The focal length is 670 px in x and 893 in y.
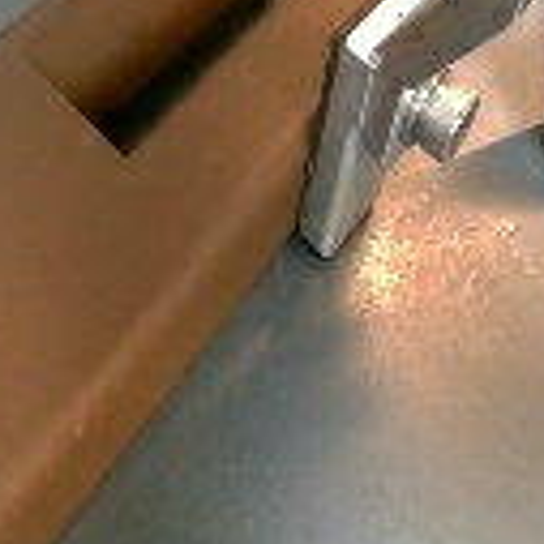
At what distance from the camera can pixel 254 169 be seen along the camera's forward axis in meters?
0.13

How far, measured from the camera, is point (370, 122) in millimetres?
119

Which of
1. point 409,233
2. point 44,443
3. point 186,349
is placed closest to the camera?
point 44,443

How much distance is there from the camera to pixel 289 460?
0.390 feet

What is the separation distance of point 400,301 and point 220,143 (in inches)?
1.66

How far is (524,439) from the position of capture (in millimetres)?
128

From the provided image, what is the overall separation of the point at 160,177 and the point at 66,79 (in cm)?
3.1

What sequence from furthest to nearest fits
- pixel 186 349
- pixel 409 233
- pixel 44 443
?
pixel 409 233, pixel 186 349, pixel 44 443

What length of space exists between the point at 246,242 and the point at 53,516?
50 mm

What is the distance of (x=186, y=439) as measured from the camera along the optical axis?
11.8 cm

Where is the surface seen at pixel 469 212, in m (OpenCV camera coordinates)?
(0.041, -0.010, 0.148)

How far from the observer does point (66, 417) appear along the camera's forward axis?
3.96 inches

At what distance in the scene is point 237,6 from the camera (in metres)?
0.17

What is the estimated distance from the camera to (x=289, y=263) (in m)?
0.14

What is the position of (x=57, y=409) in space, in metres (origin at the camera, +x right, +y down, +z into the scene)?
(-0.033, 0.016, 0.101)

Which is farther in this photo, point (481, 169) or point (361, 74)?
point (481, 169)

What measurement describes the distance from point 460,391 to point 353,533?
30mm

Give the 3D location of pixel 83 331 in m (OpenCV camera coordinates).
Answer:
(-0.031, 0.007, 0.106)

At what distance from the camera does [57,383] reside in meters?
0.10

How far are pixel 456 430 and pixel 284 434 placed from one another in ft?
0.10

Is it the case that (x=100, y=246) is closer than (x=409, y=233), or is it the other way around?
(x=100, y=246)

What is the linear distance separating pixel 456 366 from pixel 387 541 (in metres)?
0.03

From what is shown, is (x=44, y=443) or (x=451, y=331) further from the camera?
(x=451, y=331)
